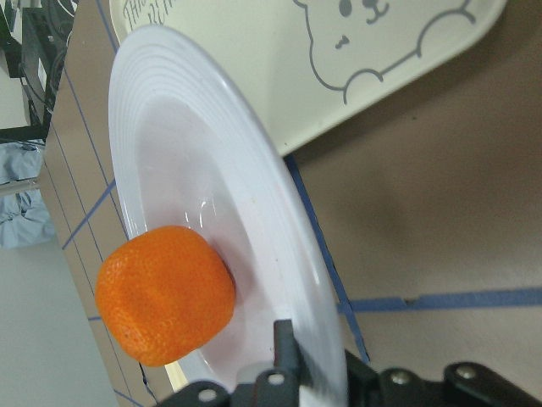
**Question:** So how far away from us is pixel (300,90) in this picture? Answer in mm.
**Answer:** 275 millimeters

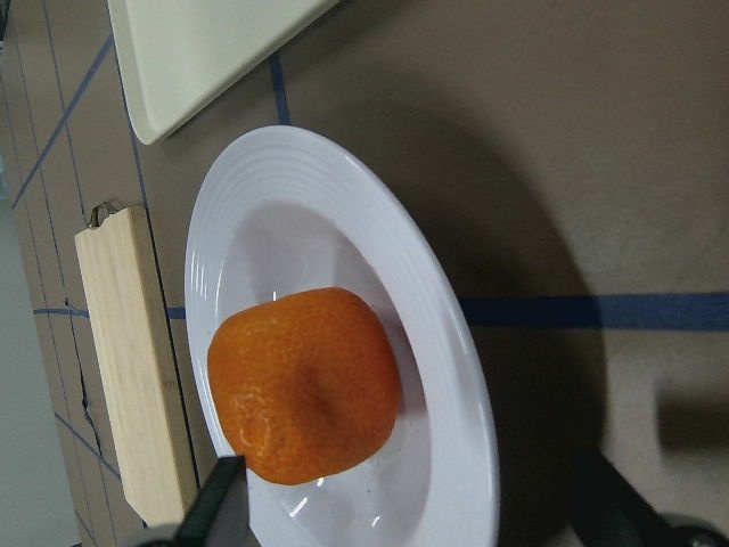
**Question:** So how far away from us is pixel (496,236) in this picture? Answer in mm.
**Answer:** 173 millimeters

